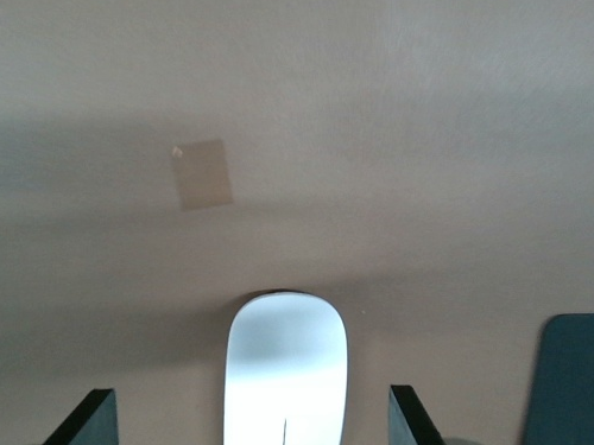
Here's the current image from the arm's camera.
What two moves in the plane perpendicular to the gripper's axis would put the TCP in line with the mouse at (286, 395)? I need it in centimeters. 1.2cm right and 2.7cm down.
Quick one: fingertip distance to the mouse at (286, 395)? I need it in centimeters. 6.3cm.
